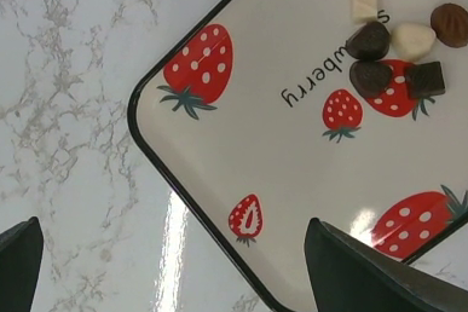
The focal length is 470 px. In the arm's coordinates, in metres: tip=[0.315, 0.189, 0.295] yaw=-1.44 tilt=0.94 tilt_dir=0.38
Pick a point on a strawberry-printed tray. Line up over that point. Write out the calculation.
Strawberry-printed tray: pixel (249, 116)
Where the gripper would land: (275, 201)
Offset right in the image ≈ -0.021 m
Offset up in the image ≈ 0.075 m
Image right, in the arm's axes = (cos(yaw), sin(yaw)) = (cos(-1.44), sin(-1.44)) = (0.130, -0.991)
Image up, in the arm's axes = (-sin(yaw), cos(yaw)) = (0.991, 0.130)
Move = offset right × image right + offset up × image up = -0.021 × (0.130, -0.991) + 0.075 × (0.991, 0.130) = (0.072, 0.031) m
Goal = tip + move = (0.315, 0.189) + (0.072, 0.031) = (0.387, 0.220) m
Length of the move = √(0.072² + 0.031²) = 0.078 m
Lined up already (within 0.02 m)? 0.078 ≥ 0.02, so no
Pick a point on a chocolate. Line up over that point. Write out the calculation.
Chocolate: pixel (451, 23)
Where the gripper would land: (275, 201)
Offset right in the image ≈ 0.138 m
Offset up in the image ≈ 0.137 m
Image right, in the arm's axes = (cos(yaw), sin(yaw)) = (cos(-1.44), sin(-1.44)) = (0.130, -0.991)
Image up, in the arm's axes = (-sin(yaw), cos(yaw)) = (0.991, 0.130)
Move = offset right × image right + offset up × image up = 0.138 × (0.130, -0.991) + 0.137 × (0.991, 0.130) = (0.154, -0.119) m
Goal = tip + move = (0.315, 0.189) + (0.154, -0.119) = (0.469, 0.070) m
Length of the move = √(0.154² + (-0.119)²) = 0.195 m
Lined up already (within 0.02 m)? 0.195 ≥ 0.02, so no
